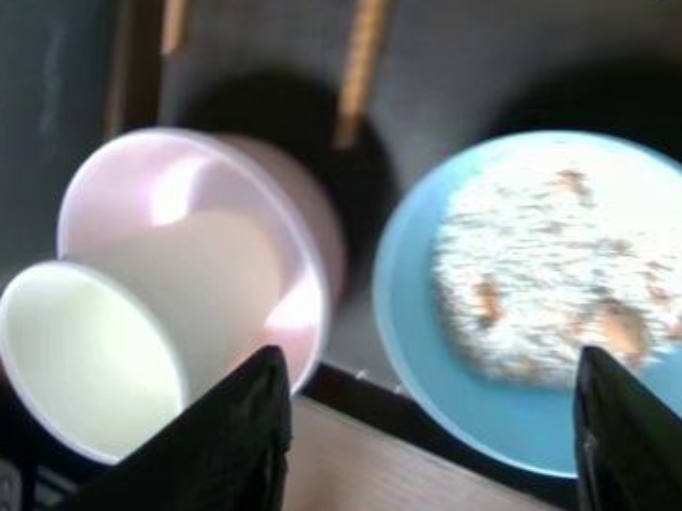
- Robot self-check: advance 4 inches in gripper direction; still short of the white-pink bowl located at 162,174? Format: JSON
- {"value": true}
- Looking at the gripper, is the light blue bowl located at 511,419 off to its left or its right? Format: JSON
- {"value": "right"}
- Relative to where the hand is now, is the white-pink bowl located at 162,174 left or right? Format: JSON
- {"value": "left"}
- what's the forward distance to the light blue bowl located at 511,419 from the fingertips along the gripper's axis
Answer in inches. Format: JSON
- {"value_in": 3.9}
